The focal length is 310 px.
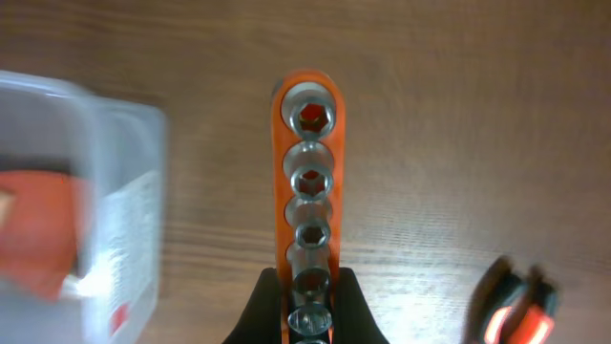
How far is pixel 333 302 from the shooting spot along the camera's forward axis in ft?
0.240

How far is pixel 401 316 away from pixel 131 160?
0.817ft

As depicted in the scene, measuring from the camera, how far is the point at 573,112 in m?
0.226

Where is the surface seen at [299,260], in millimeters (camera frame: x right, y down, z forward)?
(-1, 21, 72)

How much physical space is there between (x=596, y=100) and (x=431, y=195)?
0.446 ft

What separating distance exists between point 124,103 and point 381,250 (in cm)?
22.2

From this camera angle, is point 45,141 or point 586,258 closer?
point 45,141

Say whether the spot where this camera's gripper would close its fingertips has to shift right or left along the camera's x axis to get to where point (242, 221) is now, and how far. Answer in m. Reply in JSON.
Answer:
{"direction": "left", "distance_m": 0.046}

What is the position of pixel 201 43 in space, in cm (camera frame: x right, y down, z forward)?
(-7.0, -8.8, 21.3)

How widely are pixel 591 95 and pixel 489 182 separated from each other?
0.308 ft

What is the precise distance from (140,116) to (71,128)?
5.2 centimetres

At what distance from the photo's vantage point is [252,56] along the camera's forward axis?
0.706ft

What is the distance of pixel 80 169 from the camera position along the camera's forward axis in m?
0.229

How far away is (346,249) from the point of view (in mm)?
246

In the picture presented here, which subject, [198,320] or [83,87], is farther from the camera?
[198,320]

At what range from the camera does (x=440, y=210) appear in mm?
240

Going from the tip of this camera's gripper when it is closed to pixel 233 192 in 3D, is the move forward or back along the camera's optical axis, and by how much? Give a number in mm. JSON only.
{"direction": "forward", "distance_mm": 140}

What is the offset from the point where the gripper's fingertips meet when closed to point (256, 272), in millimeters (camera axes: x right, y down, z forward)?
(-37, 47, 154)

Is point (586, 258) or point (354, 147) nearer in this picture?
point (354, 147)

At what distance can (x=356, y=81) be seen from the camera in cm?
21.9

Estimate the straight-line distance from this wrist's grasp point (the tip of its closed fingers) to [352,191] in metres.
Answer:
0.147

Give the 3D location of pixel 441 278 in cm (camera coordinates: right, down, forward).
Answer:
(11.4, 8.8, 25.2)

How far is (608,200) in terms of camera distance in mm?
240

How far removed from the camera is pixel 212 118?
0.732 feet

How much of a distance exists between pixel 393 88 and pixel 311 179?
176 mm
